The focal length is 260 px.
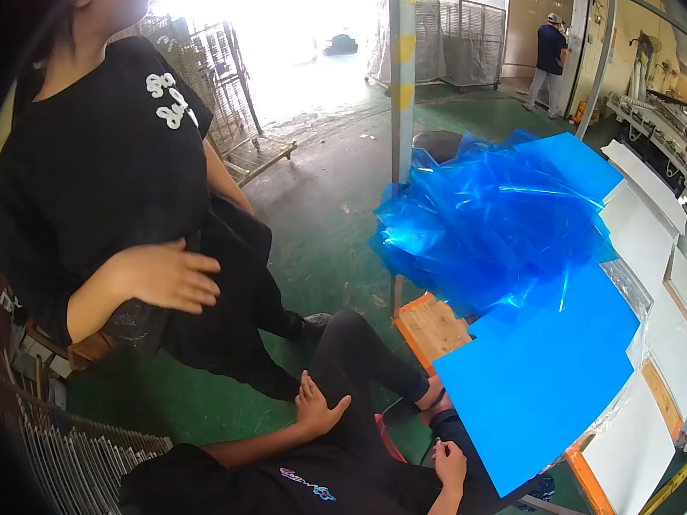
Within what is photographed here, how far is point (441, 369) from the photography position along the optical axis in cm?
32.3

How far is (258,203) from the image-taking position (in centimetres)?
189.6

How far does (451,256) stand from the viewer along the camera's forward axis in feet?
1.21

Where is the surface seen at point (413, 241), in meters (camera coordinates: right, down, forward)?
(0.116, -0.027, 0.429)

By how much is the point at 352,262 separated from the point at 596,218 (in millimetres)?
1202

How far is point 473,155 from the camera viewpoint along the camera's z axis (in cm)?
46.3

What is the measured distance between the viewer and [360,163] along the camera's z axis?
194.1cm

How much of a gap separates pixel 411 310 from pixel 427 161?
72.8cm

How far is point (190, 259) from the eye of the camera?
30.3 cm

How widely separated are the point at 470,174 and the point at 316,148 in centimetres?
199.4

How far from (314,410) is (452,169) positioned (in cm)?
56.6

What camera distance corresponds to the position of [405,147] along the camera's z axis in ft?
1.44

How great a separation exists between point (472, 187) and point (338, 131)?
2229 mm

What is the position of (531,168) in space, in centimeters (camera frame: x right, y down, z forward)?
(37.1, -18.6, 40.6)

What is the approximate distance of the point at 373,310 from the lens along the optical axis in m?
1.25

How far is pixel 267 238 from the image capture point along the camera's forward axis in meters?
0.57

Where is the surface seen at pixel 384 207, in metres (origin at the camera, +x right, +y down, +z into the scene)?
(0.080, -0.098, 0.507)
